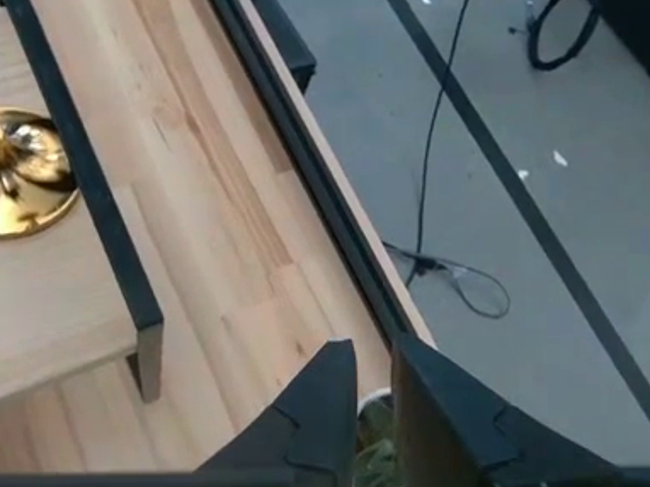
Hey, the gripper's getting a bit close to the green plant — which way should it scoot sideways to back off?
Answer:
Left
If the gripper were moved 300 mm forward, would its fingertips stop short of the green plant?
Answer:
No
